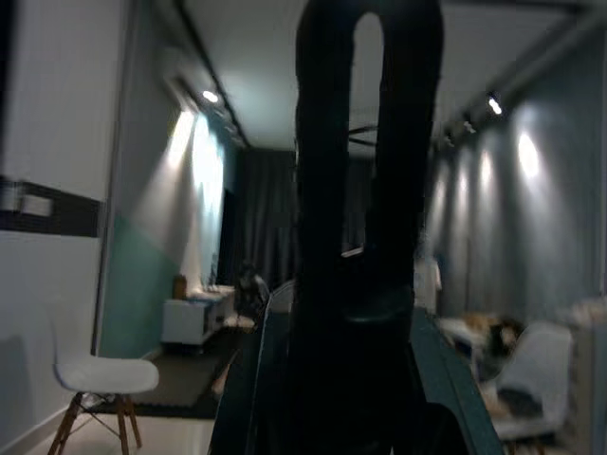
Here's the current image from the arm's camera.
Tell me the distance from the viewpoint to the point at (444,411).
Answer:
6.4 cm
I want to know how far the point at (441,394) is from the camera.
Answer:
6.6 cm
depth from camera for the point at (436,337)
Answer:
7.4 cm
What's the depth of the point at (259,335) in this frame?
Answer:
7.3 cm
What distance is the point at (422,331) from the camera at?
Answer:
7.4 cm
